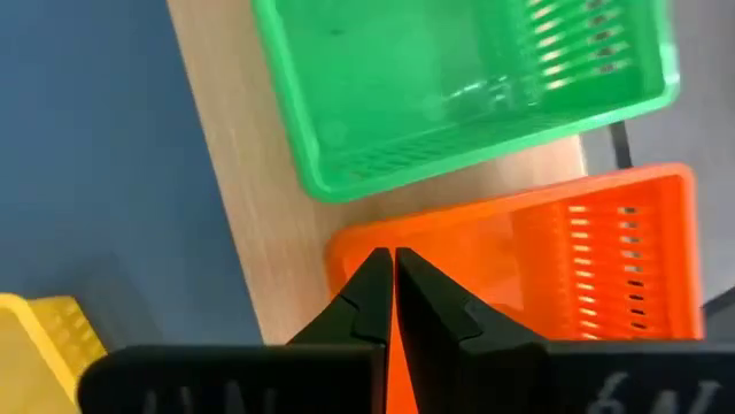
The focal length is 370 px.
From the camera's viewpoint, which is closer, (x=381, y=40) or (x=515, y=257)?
(x=381, y=40)

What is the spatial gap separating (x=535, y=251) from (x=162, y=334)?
0.205 m

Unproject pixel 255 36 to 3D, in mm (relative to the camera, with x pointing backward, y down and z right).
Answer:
(-162, -74, -48)

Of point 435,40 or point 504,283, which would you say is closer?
point 435,40

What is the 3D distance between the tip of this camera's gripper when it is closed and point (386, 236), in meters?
0.029

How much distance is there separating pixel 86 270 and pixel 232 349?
7.58 inches

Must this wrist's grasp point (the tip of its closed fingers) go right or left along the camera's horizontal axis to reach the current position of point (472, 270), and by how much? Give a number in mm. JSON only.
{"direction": "right", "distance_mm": 48}

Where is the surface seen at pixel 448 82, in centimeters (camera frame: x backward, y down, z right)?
(-18.9, -6.3, 4.3)

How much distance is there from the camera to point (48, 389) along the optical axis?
17.6cm

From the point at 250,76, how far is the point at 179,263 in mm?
103

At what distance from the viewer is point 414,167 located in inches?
4.38

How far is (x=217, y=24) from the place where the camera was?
0.158m

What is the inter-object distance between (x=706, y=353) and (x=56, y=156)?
0.758ft

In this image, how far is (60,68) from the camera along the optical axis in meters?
0.176

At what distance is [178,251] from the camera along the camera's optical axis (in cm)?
19.3

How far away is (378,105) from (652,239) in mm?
139

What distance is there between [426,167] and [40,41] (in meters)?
0.192

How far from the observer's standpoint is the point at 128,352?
0.035 m

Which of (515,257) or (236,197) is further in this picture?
(515,257)

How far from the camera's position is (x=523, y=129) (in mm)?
140

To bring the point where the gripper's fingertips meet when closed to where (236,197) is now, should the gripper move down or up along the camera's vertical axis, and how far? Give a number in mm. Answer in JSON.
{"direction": "up", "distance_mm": 23}

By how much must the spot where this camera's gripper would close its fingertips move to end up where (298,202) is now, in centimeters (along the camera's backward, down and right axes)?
(-6.3, -2.0, -4.1)

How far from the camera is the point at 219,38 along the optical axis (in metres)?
0.159

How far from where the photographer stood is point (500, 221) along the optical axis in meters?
0.208

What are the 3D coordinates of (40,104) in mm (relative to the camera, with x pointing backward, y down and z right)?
(-174, -48, -152)
